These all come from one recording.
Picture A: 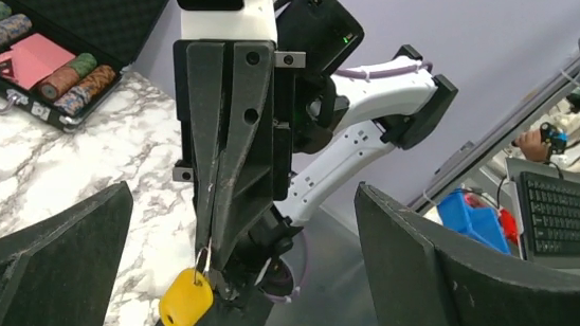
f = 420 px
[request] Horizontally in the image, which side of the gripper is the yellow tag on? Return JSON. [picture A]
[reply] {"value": "left"}
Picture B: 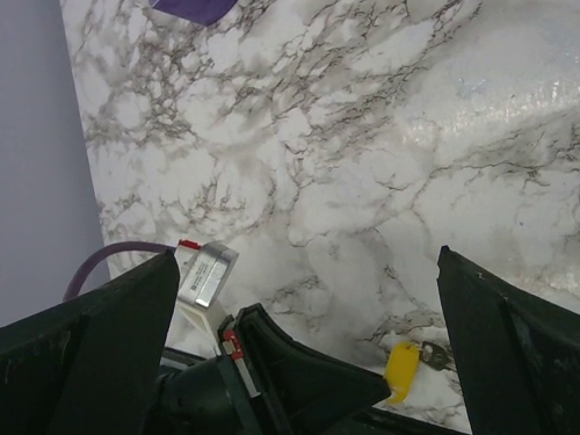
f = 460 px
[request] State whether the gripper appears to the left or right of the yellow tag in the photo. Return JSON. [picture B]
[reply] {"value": "left"}
